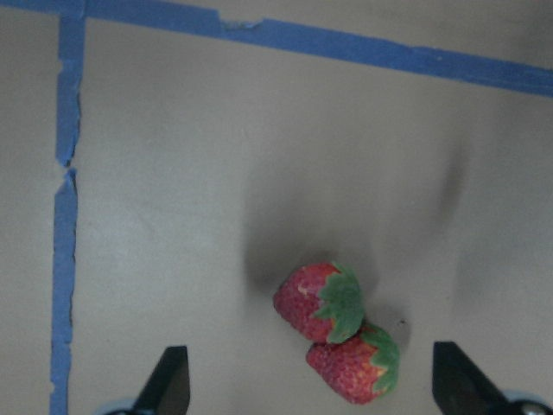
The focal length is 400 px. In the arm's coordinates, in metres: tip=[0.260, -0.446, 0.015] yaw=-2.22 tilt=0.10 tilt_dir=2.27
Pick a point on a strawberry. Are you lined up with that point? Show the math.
Strawberry: at (320, 300)
Spot straight below the gripper: (305, 326)
Error right in the image ≈ 0.004 m
Error up in the image ≈ 0.026 m
Image right, in the arm's axes = (cos(yaw), sin(yaw)) = (cos(-2.22), sin(-2.22)) = (-0.605, -0.797)
Image up, in the arm's axes = (-sin(yaw), cos(yaw)) = (0.797, -0.605)
Move = error right * image right + error up * image up = 0.004 * (-0.605, -0.797) + 0.026 * (0.797, -0.605) = (0.018, -0.019) m
Goal = tip + move = (0.260, -0.446) + (0.018, -0.019) = (0.278, -0.465) m
Distance to move = sqrt(0.018^2 + (-0.019)^2) = 0.026 m
Lined up (within 0.02 m)? 0.026 >= 0.02, so no
